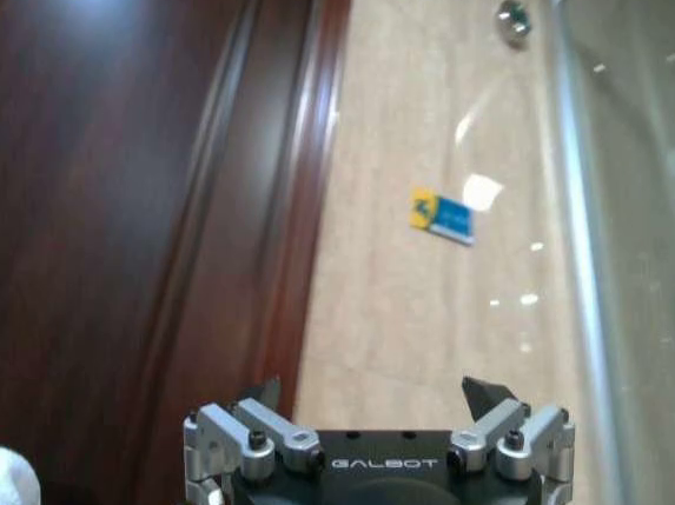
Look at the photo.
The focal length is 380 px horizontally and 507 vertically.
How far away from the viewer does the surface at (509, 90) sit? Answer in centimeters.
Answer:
80.9
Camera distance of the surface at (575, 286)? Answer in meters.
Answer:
0.692
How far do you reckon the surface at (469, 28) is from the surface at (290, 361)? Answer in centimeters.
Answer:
68.0
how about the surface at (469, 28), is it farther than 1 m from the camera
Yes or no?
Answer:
no
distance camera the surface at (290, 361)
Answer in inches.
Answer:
19.2
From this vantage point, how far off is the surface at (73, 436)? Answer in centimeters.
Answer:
49.2
